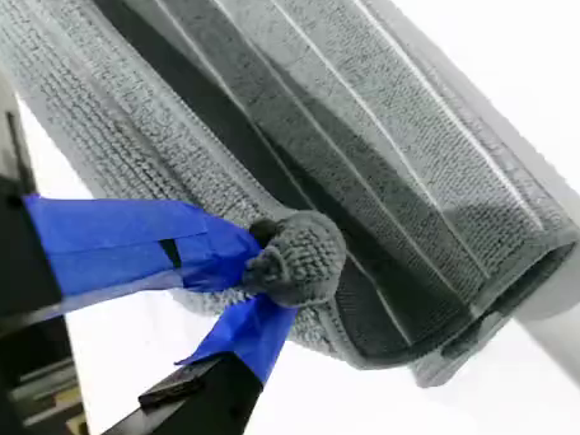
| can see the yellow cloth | no |
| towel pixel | (349, 130) |
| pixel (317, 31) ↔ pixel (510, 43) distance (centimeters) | 7 |
